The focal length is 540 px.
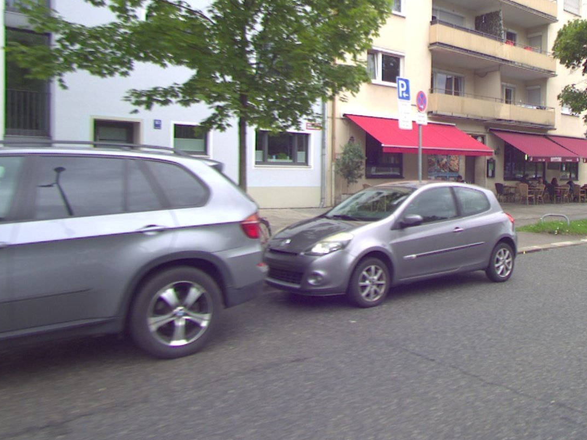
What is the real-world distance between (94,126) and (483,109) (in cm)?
1562

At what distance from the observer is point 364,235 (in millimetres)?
6393

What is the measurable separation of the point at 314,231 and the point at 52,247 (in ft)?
10.0

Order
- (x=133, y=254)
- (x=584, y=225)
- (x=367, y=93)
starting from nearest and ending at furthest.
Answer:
1. (x=133, y=254)
2. (x=584, y=225)
3. (x=367, y=93)

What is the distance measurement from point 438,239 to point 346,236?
1.39 m

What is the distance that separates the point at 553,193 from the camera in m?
24.2

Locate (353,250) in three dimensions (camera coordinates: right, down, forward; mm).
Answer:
(710, 339, 6279)

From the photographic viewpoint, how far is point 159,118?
1562 cm

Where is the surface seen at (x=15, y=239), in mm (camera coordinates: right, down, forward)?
(-1960, 122, 4257)

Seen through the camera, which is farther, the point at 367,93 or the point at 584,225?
the point at 367,93

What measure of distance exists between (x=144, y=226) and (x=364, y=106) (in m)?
15.9

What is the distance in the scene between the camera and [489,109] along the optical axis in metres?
22.9

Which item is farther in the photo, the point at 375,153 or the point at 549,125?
the point at 549,125

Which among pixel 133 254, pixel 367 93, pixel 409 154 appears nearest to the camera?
pixel 133 254

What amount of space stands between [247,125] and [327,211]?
210 centimetres

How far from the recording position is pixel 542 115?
991 inches

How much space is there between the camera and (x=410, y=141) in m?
18.1

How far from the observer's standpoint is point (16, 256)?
425 cm

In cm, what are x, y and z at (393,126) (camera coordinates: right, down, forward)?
(365, -327, 1926)

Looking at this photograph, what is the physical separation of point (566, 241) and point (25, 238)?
11.8m

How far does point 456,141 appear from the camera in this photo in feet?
65.0

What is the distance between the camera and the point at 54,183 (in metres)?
4.56

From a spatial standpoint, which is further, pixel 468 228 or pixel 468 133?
pixel 468 133
